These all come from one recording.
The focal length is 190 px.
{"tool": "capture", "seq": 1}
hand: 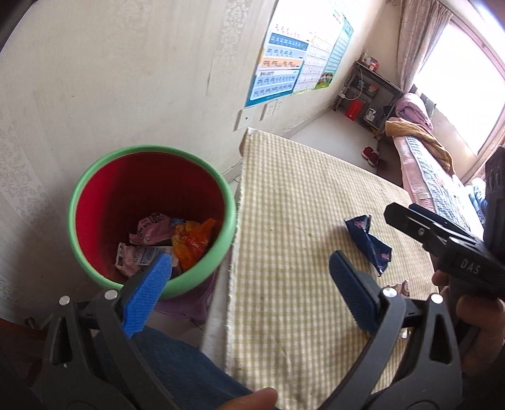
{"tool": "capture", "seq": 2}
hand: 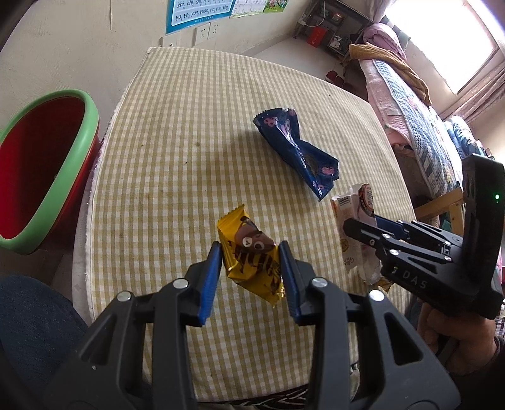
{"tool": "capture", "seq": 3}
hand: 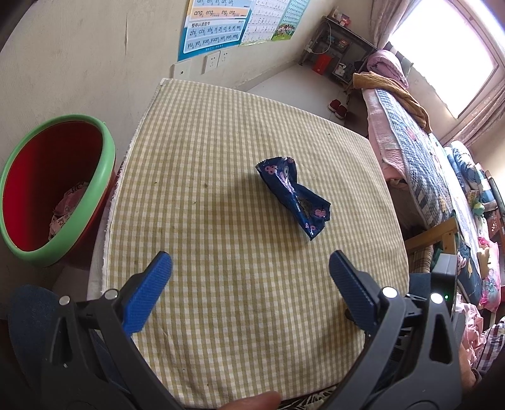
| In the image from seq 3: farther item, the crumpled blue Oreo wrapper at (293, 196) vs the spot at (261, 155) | The spot at (261, 155) |
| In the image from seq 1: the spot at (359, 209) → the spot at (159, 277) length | 40cm |
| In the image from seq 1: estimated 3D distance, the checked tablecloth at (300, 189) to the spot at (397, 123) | 143cm |
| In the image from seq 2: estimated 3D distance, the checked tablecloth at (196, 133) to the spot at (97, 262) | 18cm |
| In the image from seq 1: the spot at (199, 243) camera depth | 32cm |
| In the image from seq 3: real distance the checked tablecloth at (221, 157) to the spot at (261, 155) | 7cm |
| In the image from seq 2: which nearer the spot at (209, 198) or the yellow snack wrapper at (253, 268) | The yellow snack wrapper at (253, 268) |
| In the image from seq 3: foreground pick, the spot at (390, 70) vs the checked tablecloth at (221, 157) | The checked tablecloth at (221, 157) |
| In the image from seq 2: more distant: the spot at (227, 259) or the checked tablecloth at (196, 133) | The checked tablecloth at (196, 133) |
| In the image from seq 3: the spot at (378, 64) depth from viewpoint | 127cm |
